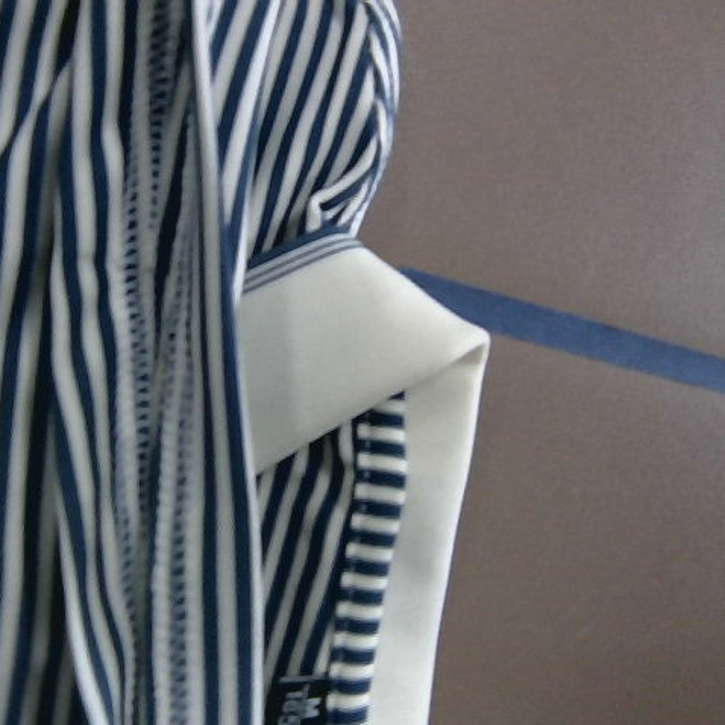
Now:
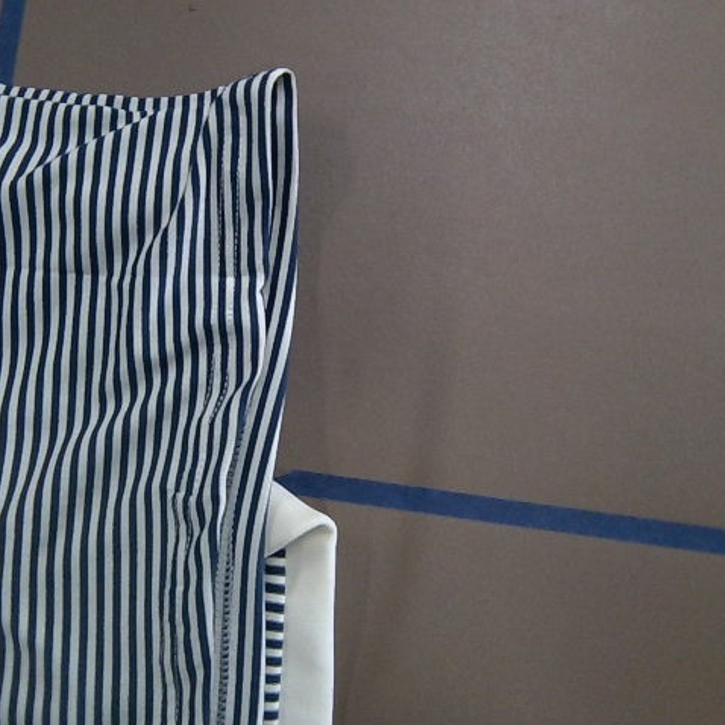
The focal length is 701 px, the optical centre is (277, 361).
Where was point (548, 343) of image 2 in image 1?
[713, 140]
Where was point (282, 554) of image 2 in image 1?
[397, 395]
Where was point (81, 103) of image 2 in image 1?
out of view
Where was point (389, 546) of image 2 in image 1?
[520, 396]
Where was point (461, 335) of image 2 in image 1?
[628, 105]
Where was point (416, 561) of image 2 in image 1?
[550, 420]
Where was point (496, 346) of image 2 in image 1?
[663, 130]
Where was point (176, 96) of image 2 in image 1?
out of view
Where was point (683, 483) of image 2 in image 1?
out of view
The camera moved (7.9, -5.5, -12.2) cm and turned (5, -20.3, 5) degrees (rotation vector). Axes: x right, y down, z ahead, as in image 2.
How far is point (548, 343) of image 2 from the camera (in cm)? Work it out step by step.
In image 1: (713, 140)
Lens distortion: small
With the camera's turn undone = (713, 140) rotated by (-5, 20.3, -5) degrees = (1123, 77)
Disparity in x = 1123 - 548 = 575 px
Pixels from centre = 1123 - 277 = 846 px
Depth = (focal length * move right - pixels from centre * move ahead) / disparity = (701 * 7.9 - 846 * (-12.2)) / 575 = (5537.9 - (-10321.2)) / 575 = 15859.1 / 575 = 27.6 cm
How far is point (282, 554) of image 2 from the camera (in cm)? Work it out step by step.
In image 1: (397, 395)
Lens distortion: small
With the camera's turn undone = (397, 395) rotated by (-5, 20.3, -5) degrees = (690, 442)
Disparity in x = 690 - 282 = 408 px
Pixels from centre = 690 - 277 = 413 px
Depth = (focal length * move right - pixels from centre * move ahead) / disparity = (701 * 7.9 - 413 * (-12.2)) / 408 = (5537.9 - (-5038.6)) / 408 = 10576.5 / 408 = 25.9 cm
